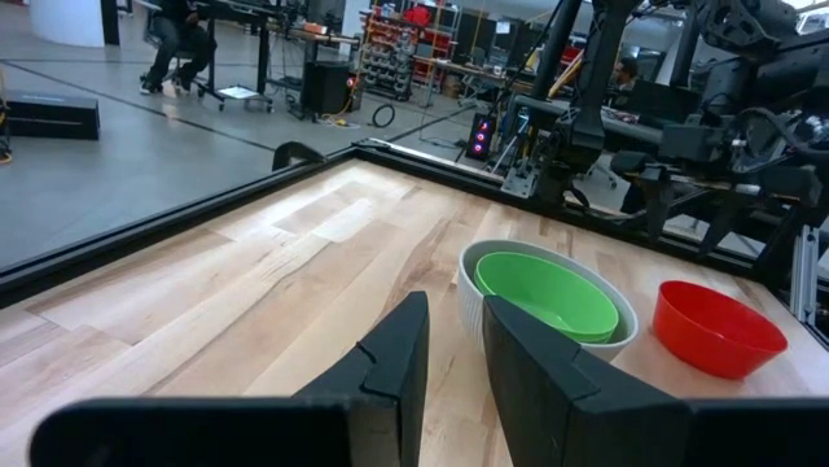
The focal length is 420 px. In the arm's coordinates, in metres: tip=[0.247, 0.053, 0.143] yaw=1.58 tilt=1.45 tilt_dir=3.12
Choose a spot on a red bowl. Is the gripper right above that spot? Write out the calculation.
Red bowl: at (715, 344)
Where the gripper would land: below the image
Offset right in the image: about 0.331 m
Offset up in the image: about 0.238 m
Image right, in the arm's axes = (cos(yaw), sin(yaw)) = (cos(1.58), sin(1.58)) = (-0.009, 1.000)
Image up, in the arm's axes = (-sin(yaw), cos(yaw)) = (-1.000, -0.009)
Move = offset right * image right + offset up * image up = 0.331 * (-0.009, 1.000) + 0.238 * (-1.000, -0.009) = (-0.241, 0.329) m
Goal = tip + move = (0.247, 0.053) + (-0.241, 0.329) = (0.006, 0.382) m
Length of the move = sqrt((-0.241)^2 + 0.329^2) = 0.408 m
Lined up (within 0.02 m)? 0.408 >= 0.02, so no
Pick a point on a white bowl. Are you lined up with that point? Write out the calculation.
White bowl: at (470, 297)
Where the gripper would land: below the image
Offset right in the image: about 0.061 m
Offset up in the image: about 0.198 m
Image right, in the arm's axes = (cos(yaw), sin(yaw)) = (cos(1.58), sin(1.58)) = (-0.009, 1.000)
Image up, in the arm's axes = (-sin(yaw), cos(yaw)) = (-1.000, -0.009)
Move = offset right * image right + offset up * image up = 0.061 * (-0.009, 1.000) + 0.198 * (-1.000, -0.009) = (-0.199, 0.059) m
Goal = tip + move = (0.247, 0.053) + (-0.199, 0.059) = (0.048, 0.112) m
Length of the move = sqrt((-0.199)^2 + 0.059^2) = 0.208 m
Lined up (within 0.02 m)? 0.208 >= 0.02, so no
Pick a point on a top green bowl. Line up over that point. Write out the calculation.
Top green bowl: at (557, 296)
Where the gripper would land: below the image
Offset right in the image: about 0.158 m
Offset up in the image: about 0.250 m
Image right, in the arm's axes = (cos(yaw), sin(yaw)) = (cos(1.58), sin(1.58)) = (-0.009, 1.000)
Image up, in the arm's axes = (-sin(yaw), cos(yaw)) = (-1.000, -0.009)
Move = offset right * image right + offset up * image up = 0.158 * (-0.009, 1.000) + 0.250 * (-1.000, -0.009) = (-0.251, 0.156) m
Goal = tip + move = (0.247, 0.053) + (-0.251, 0.156) = (-0.004, 0.209) m
Length of the move = sqrt((-0.251)^2 + 0.156^2) = 0.296 m
Lined up before the move (within 0.02 m)? 0.296 >= 0.02, so no
